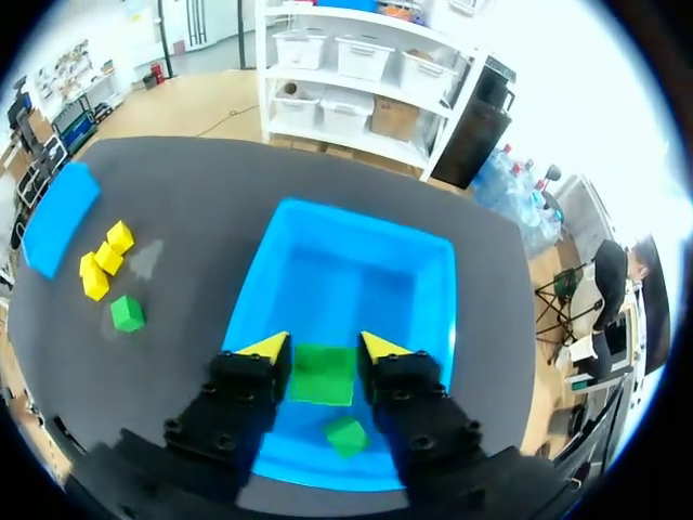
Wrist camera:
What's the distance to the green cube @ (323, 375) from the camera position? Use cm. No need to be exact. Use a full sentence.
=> Measured from the camera, the green cube @ (323, 375) is 10 centimeters away.
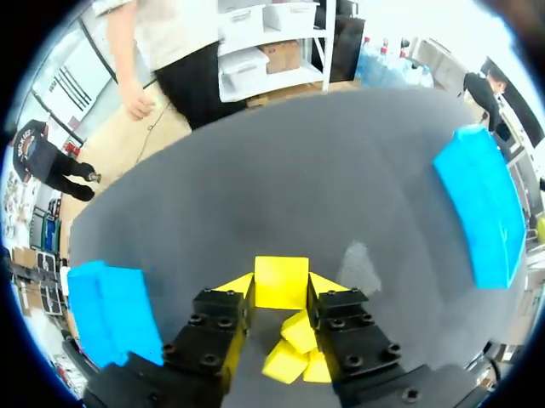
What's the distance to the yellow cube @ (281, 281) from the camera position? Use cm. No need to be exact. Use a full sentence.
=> Measured from the camera, the yellow cube @ (281, 281) is 11 centimeters away.
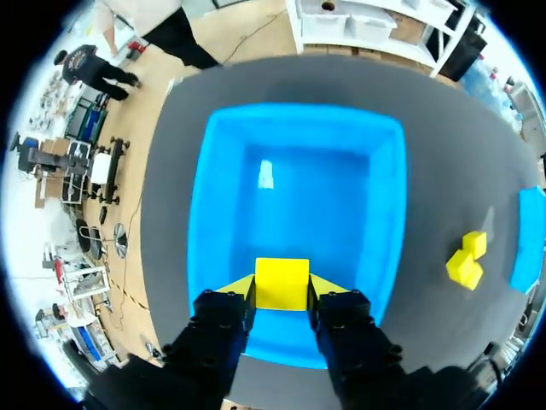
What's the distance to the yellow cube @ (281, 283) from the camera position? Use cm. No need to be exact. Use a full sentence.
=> Measured from the camera, the yellow cube @ (281, 283) is 11 centimeters away.
